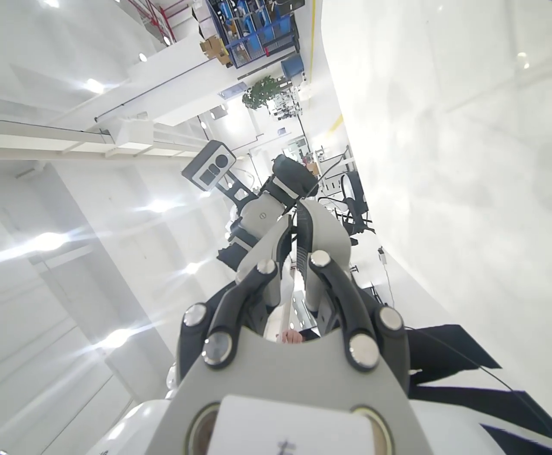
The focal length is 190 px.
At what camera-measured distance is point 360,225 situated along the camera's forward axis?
8.357 ft

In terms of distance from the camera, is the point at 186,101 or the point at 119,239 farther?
the point at 186,101

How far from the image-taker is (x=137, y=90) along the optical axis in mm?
4119

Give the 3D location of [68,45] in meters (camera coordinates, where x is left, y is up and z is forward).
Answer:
(3.867, 2.891, 3.256)

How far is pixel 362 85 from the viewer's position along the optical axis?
334 mm

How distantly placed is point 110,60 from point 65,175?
2.44 m

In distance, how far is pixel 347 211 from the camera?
10.005 feet

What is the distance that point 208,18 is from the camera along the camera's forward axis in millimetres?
3800

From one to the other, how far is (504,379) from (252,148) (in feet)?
22.55

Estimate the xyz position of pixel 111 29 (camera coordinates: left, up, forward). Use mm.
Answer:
(3641, 3690, 3828)

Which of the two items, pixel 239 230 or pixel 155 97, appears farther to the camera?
pixel 155 97

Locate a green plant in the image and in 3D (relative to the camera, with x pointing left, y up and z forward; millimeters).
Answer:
[260,92], at (885, 3271, 5218)

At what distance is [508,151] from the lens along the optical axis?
0.427ft

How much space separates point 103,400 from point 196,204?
4.30m

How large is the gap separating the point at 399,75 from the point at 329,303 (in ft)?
0.89

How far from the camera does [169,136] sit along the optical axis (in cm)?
500.0

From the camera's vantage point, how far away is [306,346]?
6.1 centimetres

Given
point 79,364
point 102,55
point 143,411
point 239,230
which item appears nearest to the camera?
point 239,230
